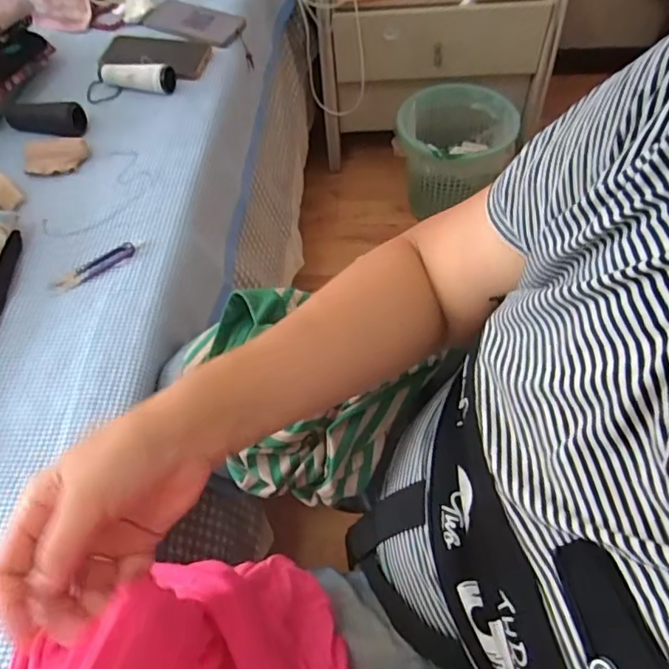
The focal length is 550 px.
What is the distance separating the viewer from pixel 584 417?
26.3 cm

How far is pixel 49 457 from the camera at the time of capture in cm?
51.4

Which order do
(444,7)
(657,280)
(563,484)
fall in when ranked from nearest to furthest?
(657,280) < (563,484) < (444,7)

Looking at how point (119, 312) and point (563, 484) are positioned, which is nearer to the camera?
point (563, 484)

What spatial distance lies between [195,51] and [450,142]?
24.77 inches

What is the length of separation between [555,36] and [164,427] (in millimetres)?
1228

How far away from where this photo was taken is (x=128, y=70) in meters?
0.795

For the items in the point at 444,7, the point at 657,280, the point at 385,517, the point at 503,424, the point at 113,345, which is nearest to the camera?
the point at 657,280

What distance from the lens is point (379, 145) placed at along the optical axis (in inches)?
54.04

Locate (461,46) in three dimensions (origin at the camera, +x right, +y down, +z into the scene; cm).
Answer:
(26.5, -60.3, 114.3)

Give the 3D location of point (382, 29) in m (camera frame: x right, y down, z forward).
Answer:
(0.099, -0.625, 1.121)

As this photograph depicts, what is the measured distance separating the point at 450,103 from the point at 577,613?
3.828ft

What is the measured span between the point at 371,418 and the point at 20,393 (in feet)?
1.124

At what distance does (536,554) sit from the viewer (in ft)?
0.893

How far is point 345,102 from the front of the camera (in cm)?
124.4

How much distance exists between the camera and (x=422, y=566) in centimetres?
41.6

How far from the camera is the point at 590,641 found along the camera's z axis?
0.243 m

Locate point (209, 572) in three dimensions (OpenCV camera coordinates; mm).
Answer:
(-85, 161, 370)

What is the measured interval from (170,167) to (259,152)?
246 mm

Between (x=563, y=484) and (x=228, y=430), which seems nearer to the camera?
(x=563, y=484)

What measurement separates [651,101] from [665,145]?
0.029 metres

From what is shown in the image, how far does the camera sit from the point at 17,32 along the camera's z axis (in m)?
0.774

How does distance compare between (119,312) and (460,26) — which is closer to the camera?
(119,312)
